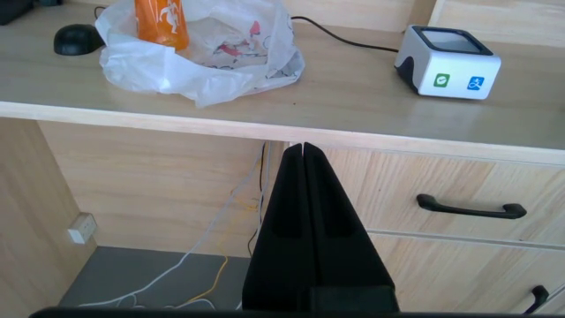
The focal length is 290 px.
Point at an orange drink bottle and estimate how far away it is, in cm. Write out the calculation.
Pixel: (161, 20)
Edges: (137, 26), (186, 26)
Apparent span = 186 − 137 = 49 px
Actual span ≈ 6.5 cm
Distance = focal length × actual span / apparent span = 290 × 6.5 / 49 = 38.5 cm
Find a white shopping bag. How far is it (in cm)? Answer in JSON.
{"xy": [212, 53], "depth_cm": 44.7}
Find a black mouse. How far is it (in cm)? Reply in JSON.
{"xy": [75, 37], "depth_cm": 40.4}
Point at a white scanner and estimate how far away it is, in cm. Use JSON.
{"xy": [448, 73], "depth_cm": 36.0}
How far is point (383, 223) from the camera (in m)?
0.37
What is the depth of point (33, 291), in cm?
88.8
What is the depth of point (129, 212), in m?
1.04
